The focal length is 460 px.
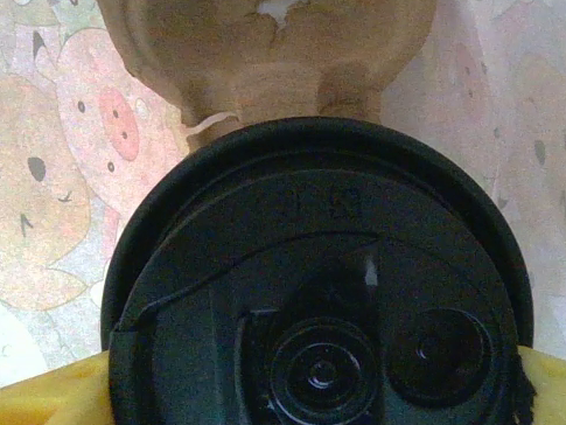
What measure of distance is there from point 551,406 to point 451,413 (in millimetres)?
18

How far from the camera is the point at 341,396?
0.254 ft

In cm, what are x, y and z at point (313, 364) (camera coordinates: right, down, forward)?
(0.5, 2.5, 7.7)

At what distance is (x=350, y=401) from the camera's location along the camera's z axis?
0.077 metres

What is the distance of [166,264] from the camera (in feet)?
0.260

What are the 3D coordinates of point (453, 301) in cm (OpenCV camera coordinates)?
(2.9, 1.5, 7.7)

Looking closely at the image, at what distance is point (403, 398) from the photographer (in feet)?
0.261

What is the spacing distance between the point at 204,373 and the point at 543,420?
0.055m

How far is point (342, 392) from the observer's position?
0.077 metres

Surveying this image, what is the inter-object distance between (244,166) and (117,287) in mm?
35

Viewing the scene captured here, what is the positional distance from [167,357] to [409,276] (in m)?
0.044

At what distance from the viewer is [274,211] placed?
0.078m

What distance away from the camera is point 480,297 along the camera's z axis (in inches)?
3.07

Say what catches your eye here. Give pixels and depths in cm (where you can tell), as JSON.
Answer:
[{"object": "takeout coffee", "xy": [315, 258], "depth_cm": 7.8}, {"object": "cartoon-print bag", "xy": [12, 153]}, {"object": "cardboard tray", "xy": [280, 25]}]

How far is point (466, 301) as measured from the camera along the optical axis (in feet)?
0.254
